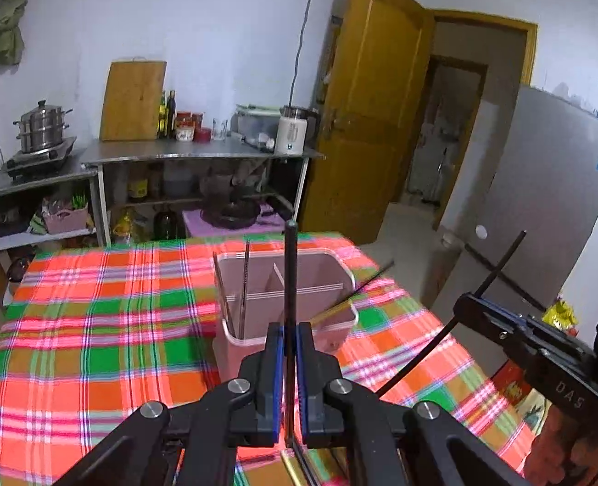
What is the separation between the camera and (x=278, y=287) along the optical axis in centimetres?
32.2

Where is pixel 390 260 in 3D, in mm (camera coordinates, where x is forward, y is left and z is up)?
(2133, -721, -132)

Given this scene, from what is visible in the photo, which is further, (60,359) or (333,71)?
(333,71)

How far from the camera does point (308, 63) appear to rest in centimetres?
157.3

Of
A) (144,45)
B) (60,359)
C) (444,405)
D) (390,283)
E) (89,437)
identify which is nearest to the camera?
(89,437)

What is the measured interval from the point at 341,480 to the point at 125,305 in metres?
0.381

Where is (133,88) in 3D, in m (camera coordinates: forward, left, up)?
(1.114, 0.842, 0.812)

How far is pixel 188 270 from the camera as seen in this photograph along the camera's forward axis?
48.3 centimetres

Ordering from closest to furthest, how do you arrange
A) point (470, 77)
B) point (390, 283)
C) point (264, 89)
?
point (390, 283), point (264, 89), point (470, 77)

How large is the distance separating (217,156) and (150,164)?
453 millimetres

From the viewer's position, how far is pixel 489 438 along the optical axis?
0.866ft

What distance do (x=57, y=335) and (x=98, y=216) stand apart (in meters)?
0.926

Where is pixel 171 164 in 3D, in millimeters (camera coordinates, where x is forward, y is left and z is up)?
(1377, 685, 430)

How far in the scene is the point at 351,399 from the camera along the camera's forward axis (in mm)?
71

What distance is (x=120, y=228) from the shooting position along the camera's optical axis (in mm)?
1244

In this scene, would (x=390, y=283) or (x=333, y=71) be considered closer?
(x=390, y=283)

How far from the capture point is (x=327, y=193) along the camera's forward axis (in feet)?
5.715

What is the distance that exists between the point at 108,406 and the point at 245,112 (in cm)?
145.3

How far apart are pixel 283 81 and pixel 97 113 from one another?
3.693ft

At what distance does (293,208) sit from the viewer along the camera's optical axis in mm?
1615

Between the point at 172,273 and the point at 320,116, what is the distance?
3.795ft

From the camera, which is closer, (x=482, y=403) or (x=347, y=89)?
(x=482, y=403)

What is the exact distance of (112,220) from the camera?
126.6 cm
